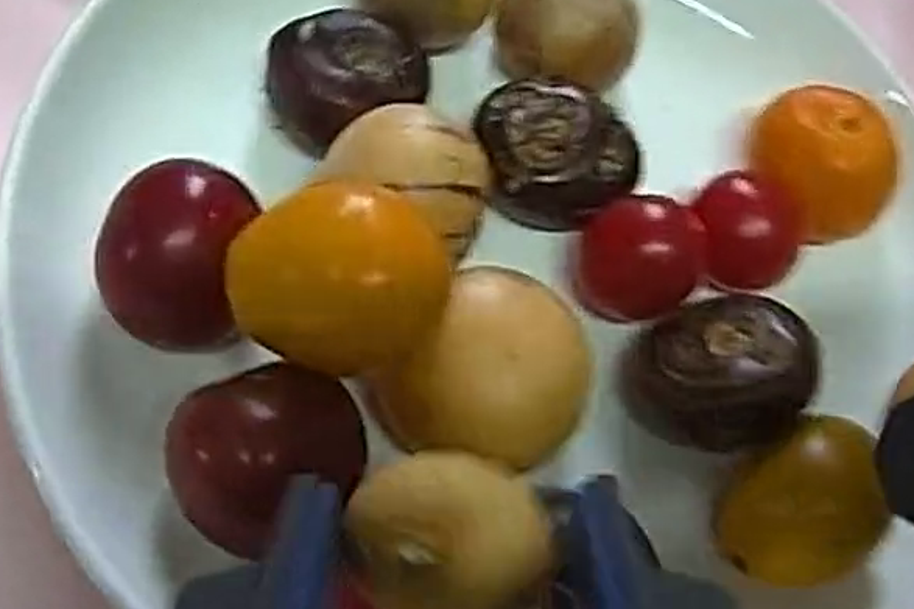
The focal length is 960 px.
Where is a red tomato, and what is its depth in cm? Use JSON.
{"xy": [643, 248], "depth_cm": 22.1}
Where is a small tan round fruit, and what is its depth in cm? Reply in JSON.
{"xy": [452, 536], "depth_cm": 10.9}
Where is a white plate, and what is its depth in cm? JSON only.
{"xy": [158, 66], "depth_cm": 22.9}
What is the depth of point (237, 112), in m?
0.239
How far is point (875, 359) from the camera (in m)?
0.250
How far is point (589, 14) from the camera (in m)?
0.248
